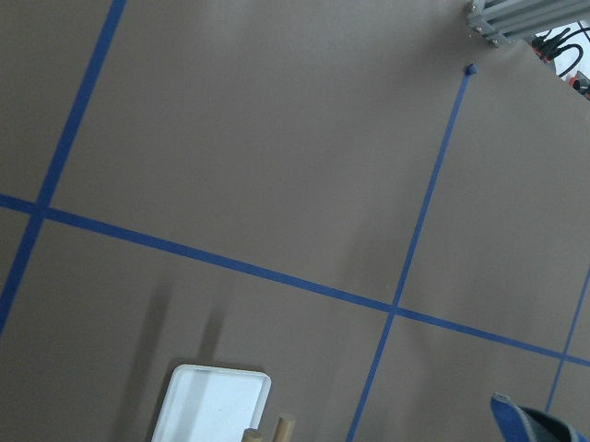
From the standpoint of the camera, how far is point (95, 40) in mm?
361

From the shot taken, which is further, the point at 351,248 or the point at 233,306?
the point at 351,248

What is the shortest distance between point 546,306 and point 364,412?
0.364m

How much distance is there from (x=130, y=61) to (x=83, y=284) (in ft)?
0.659

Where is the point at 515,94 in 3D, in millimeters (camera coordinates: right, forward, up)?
(311, 604, 182)

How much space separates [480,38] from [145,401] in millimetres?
588

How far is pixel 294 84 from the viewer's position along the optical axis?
0.449 m

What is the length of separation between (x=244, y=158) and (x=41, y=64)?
0.616ft

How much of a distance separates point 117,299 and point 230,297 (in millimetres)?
108

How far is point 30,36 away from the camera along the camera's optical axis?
34.0 centimetres

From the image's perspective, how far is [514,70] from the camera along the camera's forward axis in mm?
598

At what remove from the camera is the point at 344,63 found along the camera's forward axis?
473mm

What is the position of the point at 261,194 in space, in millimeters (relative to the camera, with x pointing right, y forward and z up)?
(-35, 444, 30)

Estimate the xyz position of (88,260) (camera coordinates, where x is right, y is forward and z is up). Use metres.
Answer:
(-0.182, 0.376, -0.032)

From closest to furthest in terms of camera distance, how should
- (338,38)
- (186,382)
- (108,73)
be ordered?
(108,73) < (186,382) < (338,38)

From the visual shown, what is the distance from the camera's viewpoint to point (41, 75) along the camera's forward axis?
34.7 centimetres

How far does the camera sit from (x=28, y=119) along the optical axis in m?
0.345

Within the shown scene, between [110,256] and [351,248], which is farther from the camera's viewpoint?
[351,248]

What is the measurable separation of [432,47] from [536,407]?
1.954 feet

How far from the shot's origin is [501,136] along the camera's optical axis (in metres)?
0.600

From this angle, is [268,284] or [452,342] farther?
[452,342]

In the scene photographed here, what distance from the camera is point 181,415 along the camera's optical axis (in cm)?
42.8

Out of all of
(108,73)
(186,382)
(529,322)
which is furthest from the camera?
(529,322)
